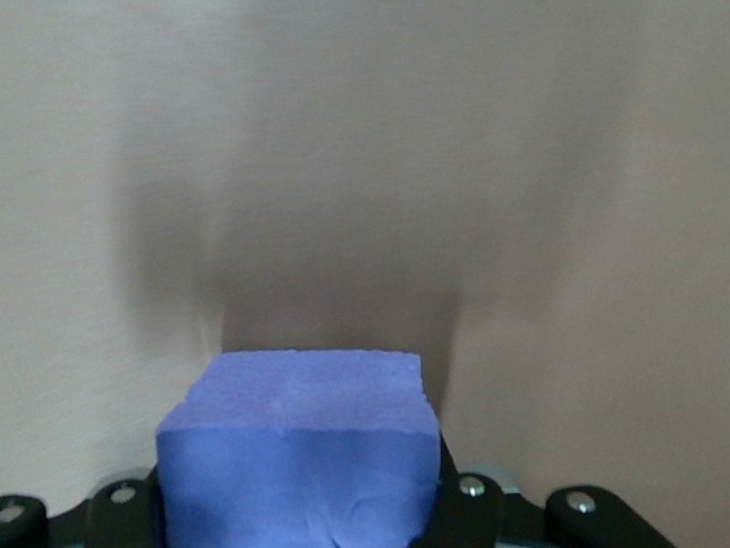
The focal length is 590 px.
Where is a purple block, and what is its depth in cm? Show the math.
Pixel: (299, 456)
Edges: (159, 464), (438, 464)
Size in pixels = 438 - 159 = 279 px
Real size ~ 5.2 cm
Distance from the camera = focal length * real size / size in pixels = 590 * 5.2 / 279 = 11.0 cm
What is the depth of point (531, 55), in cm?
17.2
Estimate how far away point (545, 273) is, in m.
0.18
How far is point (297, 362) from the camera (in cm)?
14.5
